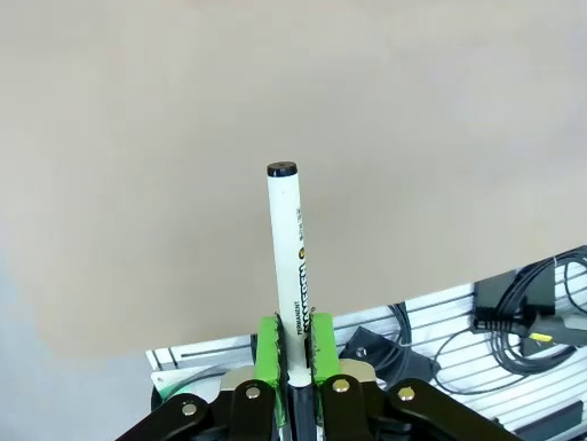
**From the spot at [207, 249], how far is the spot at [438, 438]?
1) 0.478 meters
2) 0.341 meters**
2

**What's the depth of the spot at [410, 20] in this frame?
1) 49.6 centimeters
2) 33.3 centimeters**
2

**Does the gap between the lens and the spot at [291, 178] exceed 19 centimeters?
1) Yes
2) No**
2

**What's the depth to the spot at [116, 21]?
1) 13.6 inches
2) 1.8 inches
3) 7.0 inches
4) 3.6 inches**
1

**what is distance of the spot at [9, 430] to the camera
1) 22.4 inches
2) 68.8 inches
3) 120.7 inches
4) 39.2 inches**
2

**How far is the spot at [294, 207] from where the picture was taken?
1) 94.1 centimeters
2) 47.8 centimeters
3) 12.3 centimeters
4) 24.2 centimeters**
3

